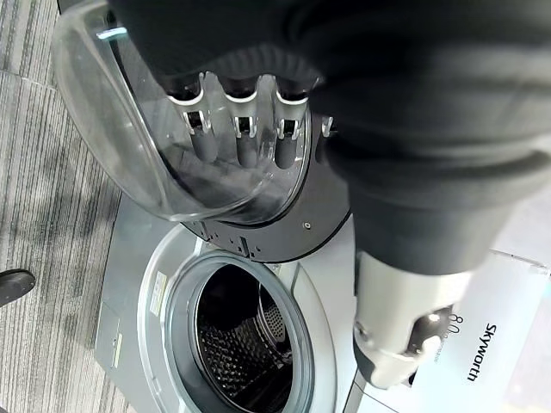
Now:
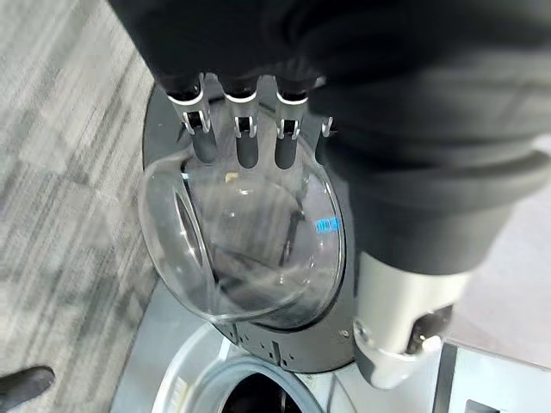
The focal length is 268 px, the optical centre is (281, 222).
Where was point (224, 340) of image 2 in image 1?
[197, 239]
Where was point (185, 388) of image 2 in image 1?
[165, 280]
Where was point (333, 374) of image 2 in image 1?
[297, 262]
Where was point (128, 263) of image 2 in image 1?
[86, 168]
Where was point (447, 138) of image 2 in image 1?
on the gripper
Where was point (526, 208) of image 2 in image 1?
hidden
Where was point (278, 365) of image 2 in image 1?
[247, 257]
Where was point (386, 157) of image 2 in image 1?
on the gripper
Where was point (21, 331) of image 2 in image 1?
out of view
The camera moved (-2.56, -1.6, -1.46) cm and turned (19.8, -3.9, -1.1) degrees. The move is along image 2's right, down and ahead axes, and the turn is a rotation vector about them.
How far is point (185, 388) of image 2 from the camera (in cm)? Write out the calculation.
Match in image 1: (165, 280)
Lens distortion: small
Corrected for the turn = (165, 280) rotated by (-19.8, 3.9, 1.1) degrees = (169, 383)
Shift in x = 169 - 185 = -16 px
Pixels from centre = 169 - 281 = -112 px
Depth = (focal length · move right - pixels from centre · move ahead) / shift = (268 · (-2.56) - (-112) · (-1.46)) / (-16) = (-686.08 - 163.52) / (-16) = -849.6 / (-16) = 53.1 cm
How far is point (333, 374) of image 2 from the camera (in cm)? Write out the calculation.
Match in image 1: (297, 262)
Lens distortion: small
Corrected for the turn = (297, 262) rotated by (-19.8, 3.9, 1.1) degrees = (317, 367)
Shift in x = 317 - 333 = -16 px
Pixels from centre = 317 - 281 = 36 px
Depth = (focal length · move right - pixels from centre · move ahead) / shift = (268 · (-2.56) - 36 · (-1.46)) / (-16) = (-686.08 - (-52.56)) / (-16) = -633.52 / (-16) = 39.6 cm
